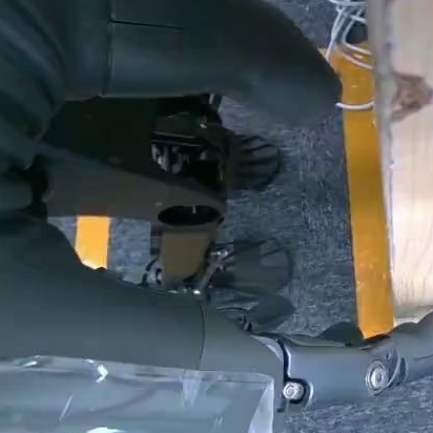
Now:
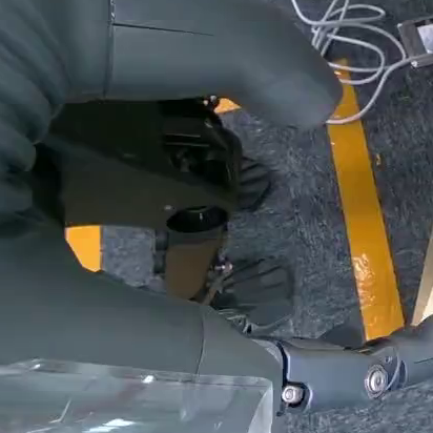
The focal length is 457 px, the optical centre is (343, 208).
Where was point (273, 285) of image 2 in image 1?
[273, 267]
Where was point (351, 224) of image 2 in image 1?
[355, 213]
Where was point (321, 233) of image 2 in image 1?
[324, 220]
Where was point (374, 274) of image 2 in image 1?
[373, 265]
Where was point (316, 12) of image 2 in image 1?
out of view
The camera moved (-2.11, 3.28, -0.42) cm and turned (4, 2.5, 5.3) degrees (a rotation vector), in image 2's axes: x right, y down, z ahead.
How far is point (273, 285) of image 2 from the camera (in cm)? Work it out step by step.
In image 1: (273, 267)
Lens distortion: small
With the camera's turn undone = (273, 267) rotated by (-4, -2.5, -5.3) degrees = (259, 308)
Shift in y = 308 - 285 = 23 px
Pixels from centre = 308 - 208 = 100 px
Depth = (focal length * move down - pixels from centre * move ahead) / shift = (457 * 3.28 - 100 * (-0.42)) / 23 = (1498.96 - (-42)) / 23 = 1540.96 / 23 = 67.0 cm
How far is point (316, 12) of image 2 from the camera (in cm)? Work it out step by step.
In image 1: out of view, so can't triangulate
Estimated depth ~ 83.3 cm
